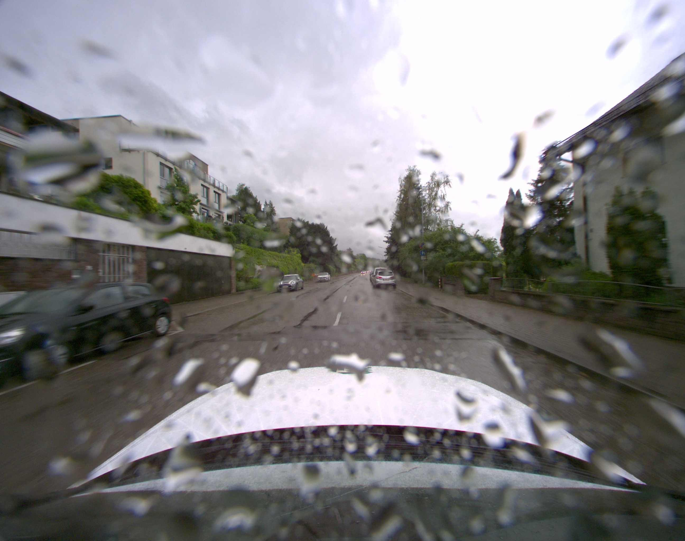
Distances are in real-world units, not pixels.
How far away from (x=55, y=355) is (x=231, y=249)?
15.7 m

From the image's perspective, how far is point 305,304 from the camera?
451 inches

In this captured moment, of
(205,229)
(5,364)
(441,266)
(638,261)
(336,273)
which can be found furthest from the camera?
(336,273)

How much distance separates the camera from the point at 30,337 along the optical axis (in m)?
3.78

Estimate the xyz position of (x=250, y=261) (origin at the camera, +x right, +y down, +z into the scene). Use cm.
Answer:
(-983, -77, 2611)

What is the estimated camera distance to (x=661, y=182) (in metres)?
8.34

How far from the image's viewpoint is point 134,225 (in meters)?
10.8

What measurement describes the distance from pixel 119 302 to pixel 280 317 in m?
4.05

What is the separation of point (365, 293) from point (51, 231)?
1347 centimetres

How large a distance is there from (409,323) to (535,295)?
4.73m

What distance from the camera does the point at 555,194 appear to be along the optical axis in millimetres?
15014

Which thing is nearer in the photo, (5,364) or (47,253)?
(5,364)

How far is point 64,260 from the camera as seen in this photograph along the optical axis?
8.11m

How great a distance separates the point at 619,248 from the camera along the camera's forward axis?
6.56 metres

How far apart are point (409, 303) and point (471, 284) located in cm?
512

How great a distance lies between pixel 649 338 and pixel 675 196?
667 cm

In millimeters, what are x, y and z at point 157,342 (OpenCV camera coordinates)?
(-4541, 1728, 6135)

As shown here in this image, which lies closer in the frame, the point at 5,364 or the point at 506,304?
the point at 5,364

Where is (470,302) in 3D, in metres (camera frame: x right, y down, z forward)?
(5.11, 1.36, 10.64)

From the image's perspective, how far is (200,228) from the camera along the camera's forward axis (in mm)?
17380

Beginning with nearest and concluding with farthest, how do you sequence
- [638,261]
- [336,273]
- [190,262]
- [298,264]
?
1. [638,261]
2. [190,262]
3. [298,264]
4. [336,273]

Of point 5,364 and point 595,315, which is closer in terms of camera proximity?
point 5,364

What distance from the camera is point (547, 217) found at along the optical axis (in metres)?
15.3
